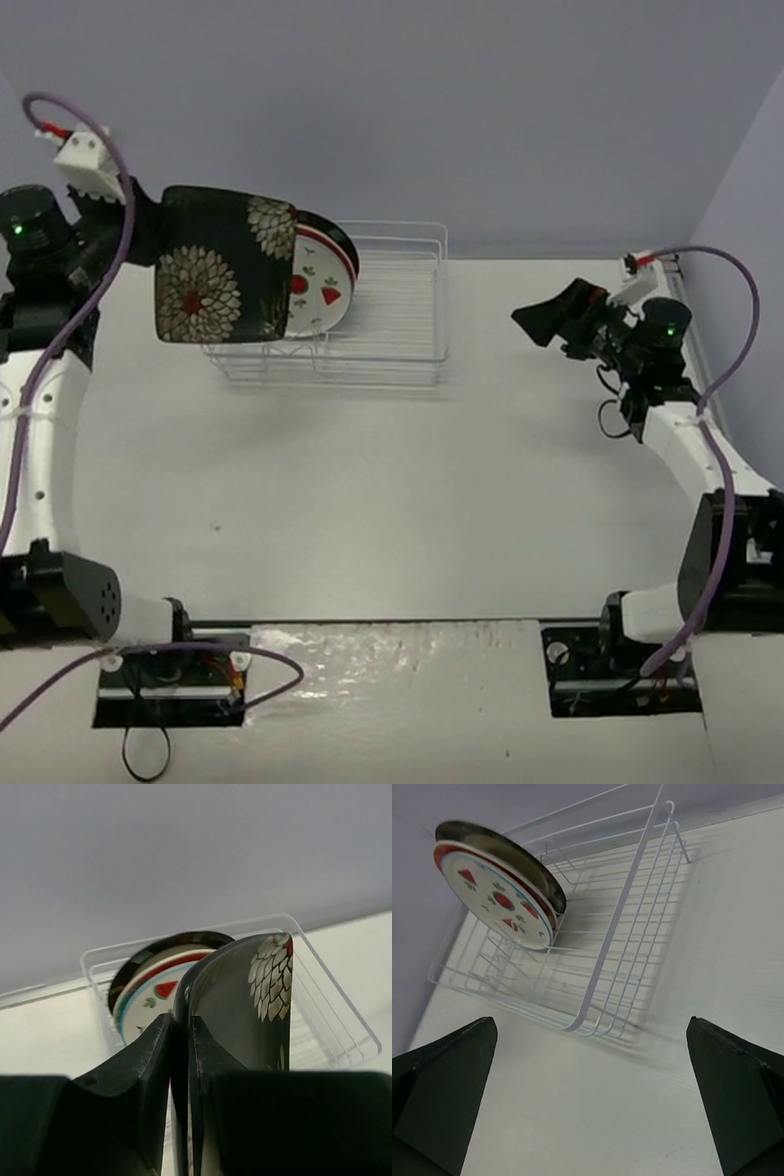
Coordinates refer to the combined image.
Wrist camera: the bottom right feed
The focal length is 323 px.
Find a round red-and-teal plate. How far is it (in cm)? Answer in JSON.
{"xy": [454, 860], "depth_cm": 46.5}
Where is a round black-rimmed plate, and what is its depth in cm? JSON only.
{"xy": [486, 841], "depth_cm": 41.8}
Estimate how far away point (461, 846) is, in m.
0.42
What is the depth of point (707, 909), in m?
0.38
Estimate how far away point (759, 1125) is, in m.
0.08
